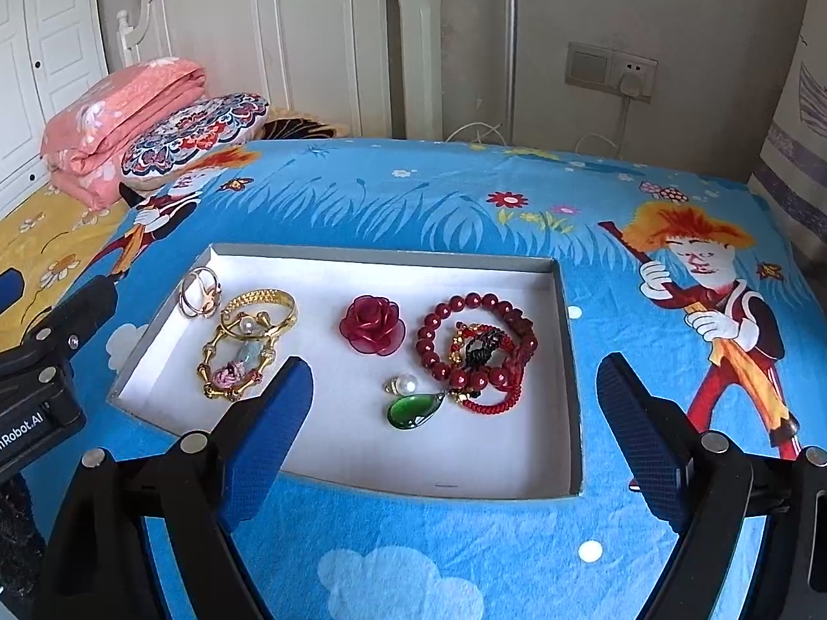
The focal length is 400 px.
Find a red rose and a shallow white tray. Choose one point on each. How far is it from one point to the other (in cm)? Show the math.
Red rose: at (372, 327), depth ≈ 25.1 cm
Shallow white tray: at (523, 452), depth ≈ 20.2 cm
Offset in the image plane ≈ 11.2 cm
Depth offset = 25.1 - 20.2 = 4.9 cm
Distance = √(offset in the image plane² + depth offset²) = √(11.2² + 4.9²) = 12.2 cm
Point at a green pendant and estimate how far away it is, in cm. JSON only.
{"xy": [408, 411], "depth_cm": 21.7}
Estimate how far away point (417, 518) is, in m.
0.175
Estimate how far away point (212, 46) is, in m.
0.940
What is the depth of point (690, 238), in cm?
35.9
